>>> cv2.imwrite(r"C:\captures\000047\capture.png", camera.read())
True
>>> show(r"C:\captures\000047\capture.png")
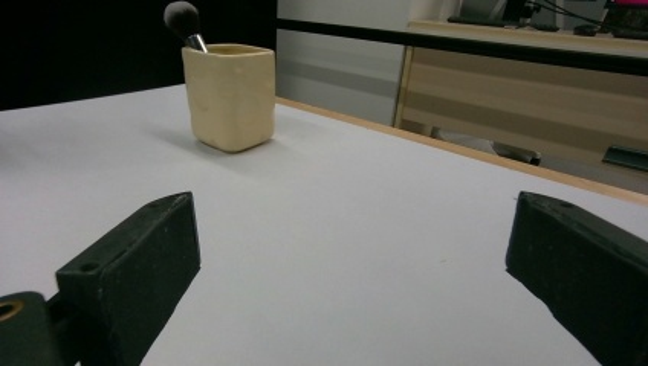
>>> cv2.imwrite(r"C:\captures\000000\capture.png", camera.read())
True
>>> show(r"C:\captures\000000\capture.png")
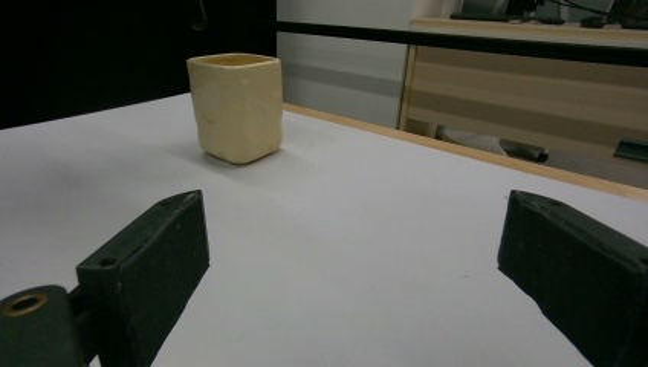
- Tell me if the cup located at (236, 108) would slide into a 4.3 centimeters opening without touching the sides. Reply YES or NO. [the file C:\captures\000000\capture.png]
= NO
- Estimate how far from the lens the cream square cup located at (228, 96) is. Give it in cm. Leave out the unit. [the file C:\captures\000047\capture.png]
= 35.4
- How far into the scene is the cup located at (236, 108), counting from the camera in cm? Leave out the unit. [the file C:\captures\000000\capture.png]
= 34.5
